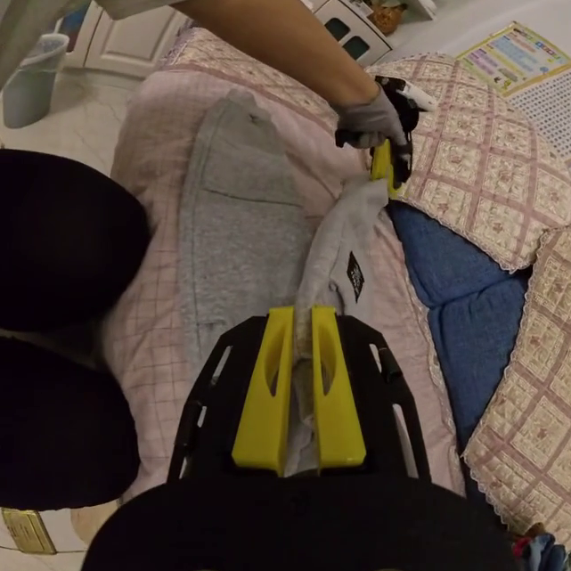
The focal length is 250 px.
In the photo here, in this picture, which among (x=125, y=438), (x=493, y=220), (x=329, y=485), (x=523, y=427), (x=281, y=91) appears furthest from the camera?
(x=281, y=91)

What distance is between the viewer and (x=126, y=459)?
208mm

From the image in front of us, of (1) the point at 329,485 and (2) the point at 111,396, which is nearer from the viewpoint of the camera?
(1) the point at 329,485

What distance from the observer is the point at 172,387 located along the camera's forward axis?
26.6cm

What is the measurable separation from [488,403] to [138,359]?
770mm

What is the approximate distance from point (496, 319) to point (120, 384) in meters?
0.836

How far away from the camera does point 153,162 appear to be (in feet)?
1.254

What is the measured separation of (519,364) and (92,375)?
869 mm

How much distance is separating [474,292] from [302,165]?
0.621 meters

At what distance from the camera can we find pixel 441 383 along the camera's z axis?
60.2 cm

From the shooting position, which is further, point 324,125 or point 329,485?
point 324,125

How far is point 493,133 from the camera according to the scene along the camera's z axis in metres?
0.576

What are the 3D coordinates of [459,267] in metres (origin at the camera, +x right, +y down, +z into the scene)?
(0.509, -0.065, 0.628)

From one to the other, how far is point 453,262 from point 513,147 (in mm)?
479

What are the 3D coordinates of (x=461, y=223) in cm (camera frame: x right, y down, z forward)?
(50.8, -19.7, 60.9)

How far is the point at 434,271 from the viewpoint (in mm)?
670

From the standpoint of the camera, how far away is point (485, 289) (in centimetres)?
60.6

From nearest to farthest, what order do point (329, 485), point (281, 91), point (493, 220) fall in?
point (329, 485) < point (493, 220) < point (281, 91)

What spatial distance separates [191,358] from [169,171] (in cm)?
30.8

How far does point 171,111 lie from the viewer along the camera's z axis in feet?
1.474

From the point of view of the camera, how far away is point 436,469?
420 mm

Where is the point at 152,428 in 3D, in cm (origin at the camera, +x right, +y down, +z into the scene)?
(-15.8, 15.7, 23.8)

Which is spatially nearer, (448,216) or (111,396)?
(111,396)
